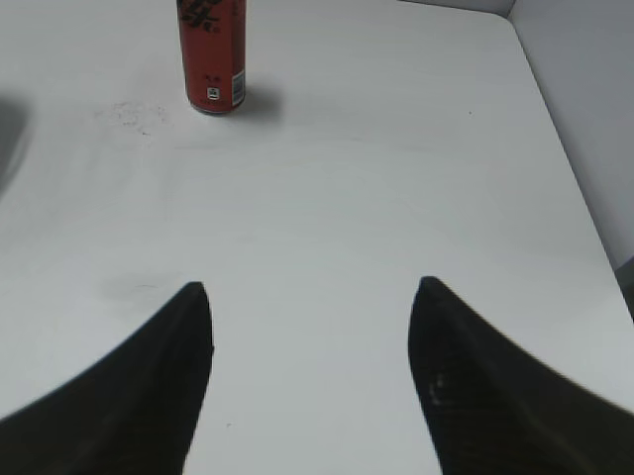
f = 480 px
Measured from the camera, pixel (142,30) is 520 mm away.
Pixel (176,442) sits 95 mm from the camera.
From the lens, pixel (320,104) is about 485 mm away.
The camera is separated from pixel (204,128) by 441 mm.
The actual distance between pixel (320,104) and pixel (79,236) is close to 252 mm.
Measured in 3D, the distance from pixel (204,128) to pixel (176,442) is 377 mm.
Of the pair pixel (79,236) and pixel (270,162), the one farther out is pixel (270,162).
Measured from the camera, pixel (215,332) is 323 mm away.
